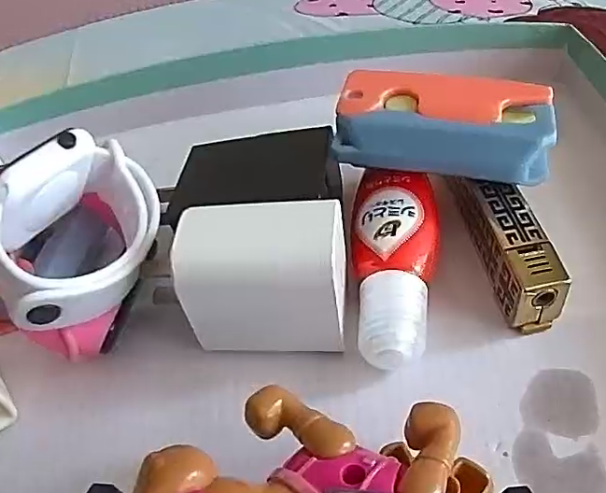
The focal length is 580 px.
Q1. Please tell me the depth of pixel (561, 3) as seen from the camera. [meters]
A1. 0.318m

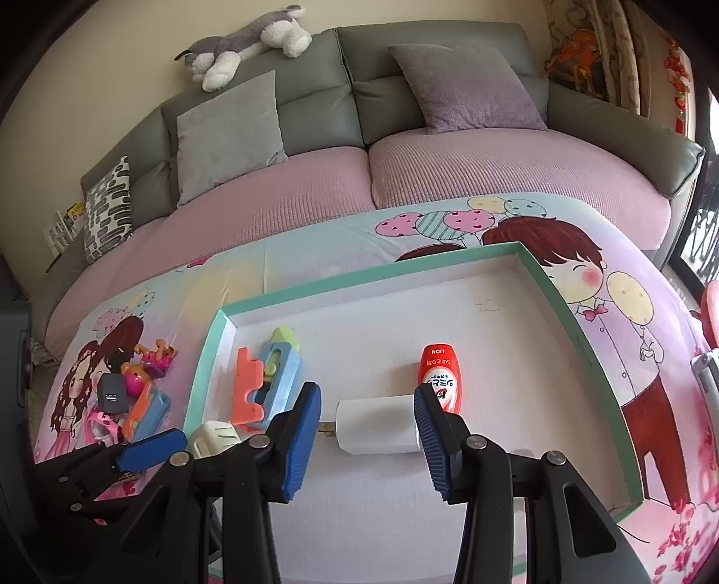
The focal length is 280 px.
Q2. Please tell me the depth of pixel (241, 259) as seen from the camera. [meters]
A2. 0.357m

